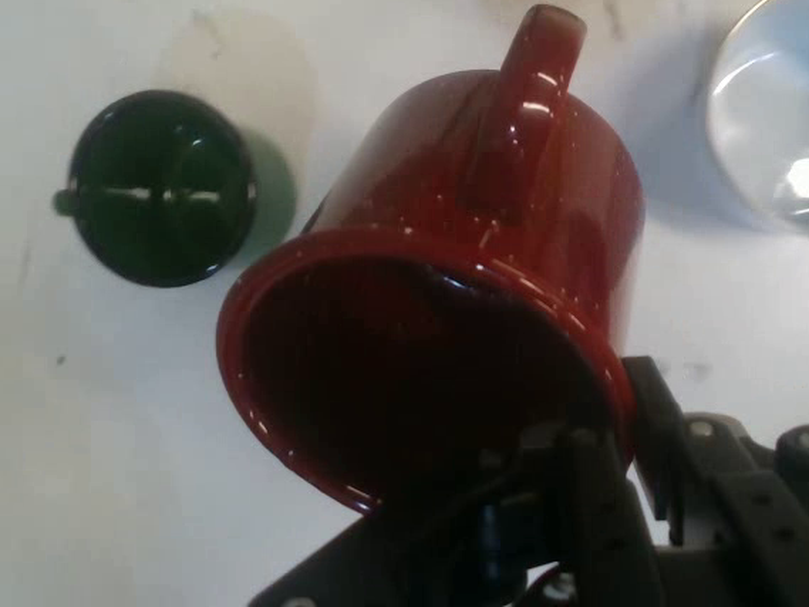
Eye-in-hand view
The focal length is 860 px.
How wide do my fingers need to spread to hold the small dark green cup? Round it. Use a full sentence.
The small dark green cup measures 9 centimeters across.
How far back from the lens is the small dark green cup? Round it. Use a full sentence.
The z-distance from the camera to the small dark green cup is 43 centimeters.
